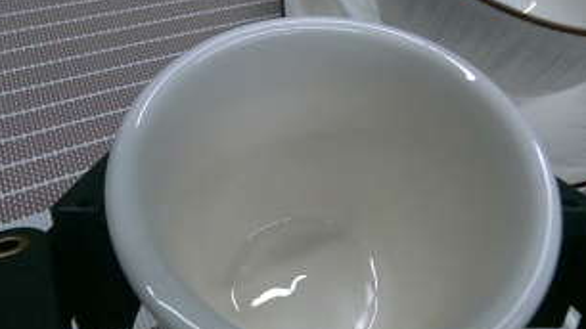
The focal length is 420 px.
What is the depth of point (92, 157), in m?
0.171
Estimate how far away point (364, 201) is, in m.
0.124
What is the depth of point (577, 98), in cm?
20.9
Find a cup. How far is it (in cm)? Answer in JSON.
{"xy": [338, 211], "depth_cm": 13.1}
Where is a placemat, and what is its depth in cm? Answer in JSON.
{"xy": [69, 60], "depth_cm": 19.5}
